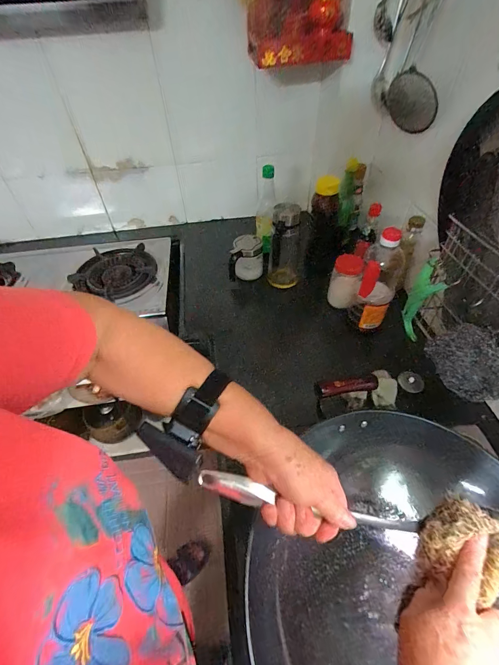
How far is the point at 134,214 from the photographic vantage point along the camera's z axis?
112.3 cm

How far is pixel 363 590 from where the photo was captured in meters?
0.442

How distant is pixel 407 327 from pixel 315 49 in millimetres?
632

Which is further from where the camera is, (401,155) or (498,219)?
(401,155)

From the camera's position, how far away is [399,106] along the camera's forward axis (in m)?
0.632

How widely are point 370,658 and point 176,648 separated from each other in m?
0.310

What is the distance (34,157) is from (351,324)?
1.001m

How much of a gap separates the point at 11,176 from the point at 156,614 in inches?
45.63

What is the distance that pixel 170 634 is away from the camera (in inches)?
9.78

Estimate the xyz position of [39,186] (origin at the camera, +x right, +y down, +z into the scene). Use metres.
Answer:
(-0.646, -0.450, 0.949)

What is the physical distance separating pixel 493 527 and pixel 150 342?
400 millimetres

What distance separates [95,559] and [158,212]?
1118 millimetres

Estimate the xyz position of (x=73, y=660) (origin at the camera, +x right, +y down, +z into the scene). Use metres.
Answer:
(-0.107, 0.199, 0.187)

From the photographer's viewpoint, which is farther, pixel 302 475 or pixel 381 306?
pixel 381 306

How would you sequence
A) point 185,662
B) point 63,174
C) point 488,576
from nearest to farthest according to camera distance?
point 185,662
point 488,576
point 63,174

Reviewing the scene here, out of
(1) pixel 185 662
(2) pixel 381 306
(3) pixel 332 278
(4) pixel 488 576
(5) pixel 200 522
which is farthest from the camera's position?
(5) pixel 200 522

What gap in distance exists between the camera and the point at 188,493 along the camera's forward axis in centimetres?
112.8

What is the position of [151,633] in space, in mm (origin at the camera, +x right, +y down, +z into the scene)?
(-75, 232, 238)

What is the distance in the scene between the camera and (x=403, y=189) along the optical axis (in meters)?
0.881

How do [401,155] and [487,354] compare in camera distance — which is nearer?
[487,354]

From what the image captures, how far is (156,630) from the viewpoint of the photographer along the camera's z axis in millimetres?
242

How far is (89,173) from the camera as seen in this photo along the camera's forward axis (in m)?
0.927

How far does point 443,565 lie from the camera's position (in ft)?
1.055
